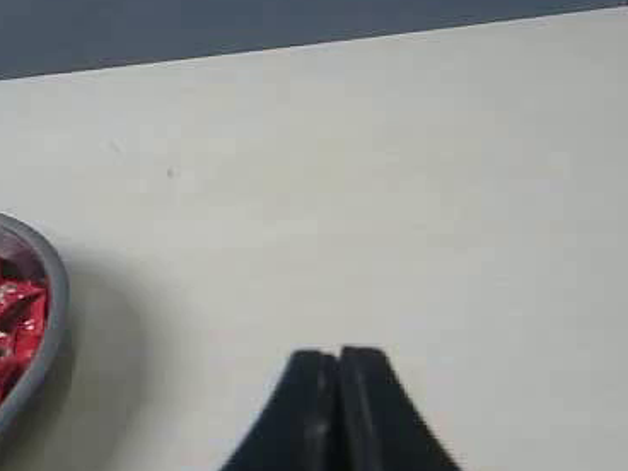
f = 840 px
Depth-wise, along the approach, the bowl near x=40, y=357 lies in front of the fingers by 19.6 cm.
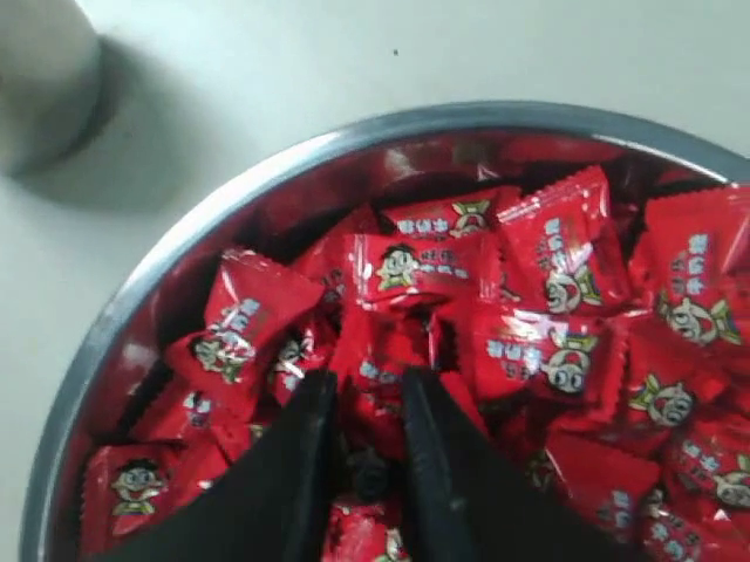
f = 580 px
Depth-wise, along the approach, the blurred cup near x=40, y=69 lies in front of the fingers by 7.1 cm.
